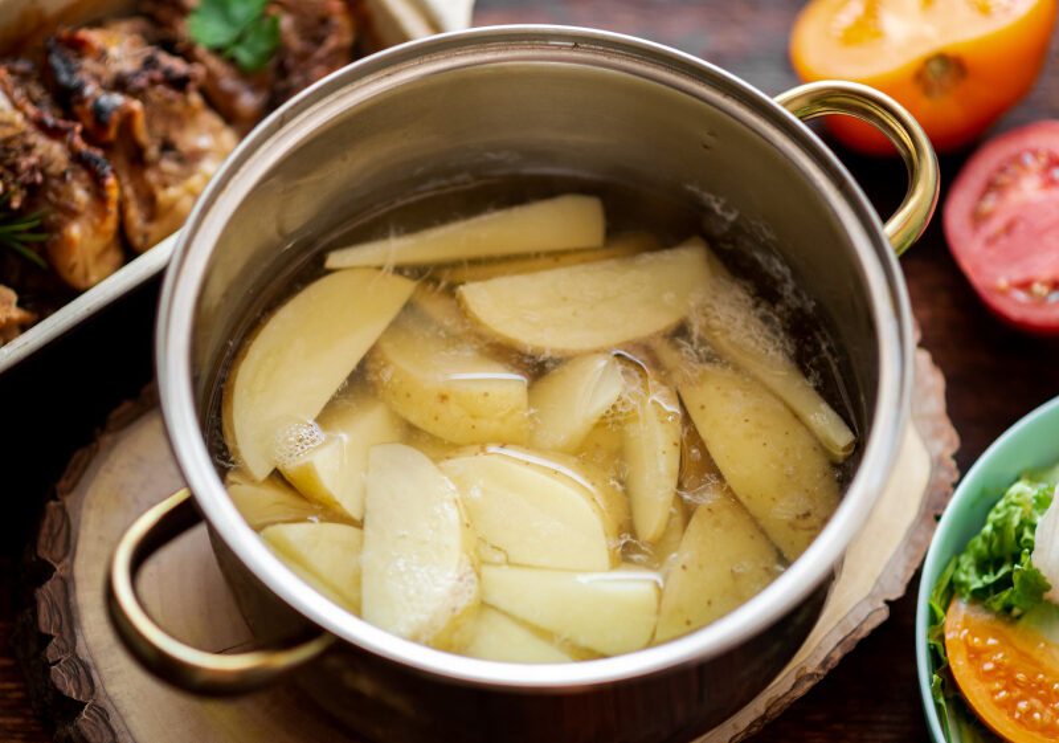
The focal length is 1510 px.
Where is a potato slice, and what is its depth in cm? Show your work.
Location: (489, 236)
Opposite edges: (327, 262), (602, 217)
Apparent span = √((602 - 327)² + (262 - 217)²) = 279 px
True span ≈ 8.3 cm
Distance = focal length × true span / apparent span = 1510 × 8.3 / 279 = 44.9 cm
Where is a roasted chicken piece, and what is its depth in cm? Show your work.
Location: (139, 123)
Opposite edges: (86, 28), (189, 211)
Apparent span = √((189 - 86)² + (211 - 28)²) = 210 px
True span ≈ 6.9 cm
Distance = focal length × true span / apparent span = 1510 × 6.9 / 210 = 49.6 cm
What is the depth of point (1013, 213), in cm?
52.0
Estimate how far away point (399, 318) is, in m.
0.433
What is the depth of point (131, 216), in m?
0.486
